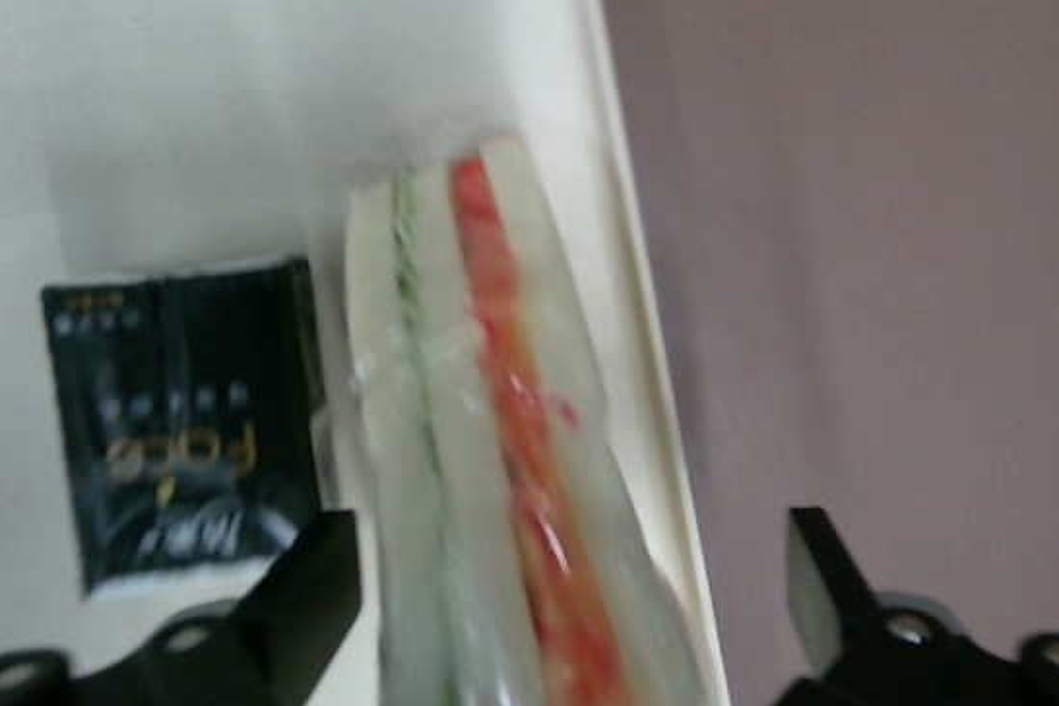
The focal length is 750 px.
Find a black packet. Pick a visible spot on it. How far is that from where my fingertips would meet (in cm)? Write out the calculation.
Where the fingertips would meet: at (580, 517), depth ≈ 15.5 cm
Black packet: at (185, 375), depth ≈ 16.7 cm
Ahead = object depth - fingertip depth = 16.7 - 15.5 = 1.2 cm
Right of the fingertips ≈ -9.0 cm
Down from the fingertips ≈ -2.7 cm
Distance = √(ahead² + right² + down²) = √(1.2² + (-9.0)² + (-2.7)²) = 9.5 cm
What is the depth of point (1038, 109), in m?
0.233
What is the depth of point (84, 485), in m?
0.165
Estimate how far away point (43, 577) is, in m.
0.192
